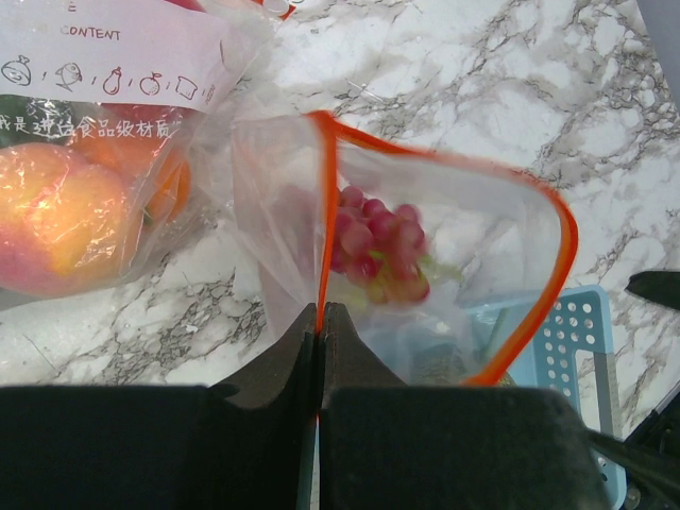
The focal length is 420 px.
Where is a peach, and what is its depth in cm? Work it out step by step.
Position in the image: (69, 220)
Opposite edges: (71, 150), (71, 293)
Apparent span = 293 - 150 = 143 px
Actual span: about 7.5 cm
Depth = focal length * actual span / apparent span = 420 * 7.5 / 143 = 22.0 cm
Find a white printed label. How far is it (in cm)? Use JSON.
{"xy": [140, 52], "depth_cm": 20.5}
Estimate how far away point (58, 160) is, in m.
0.203
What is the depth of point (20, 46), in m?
0.186
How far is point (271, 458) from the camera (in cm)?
5.4
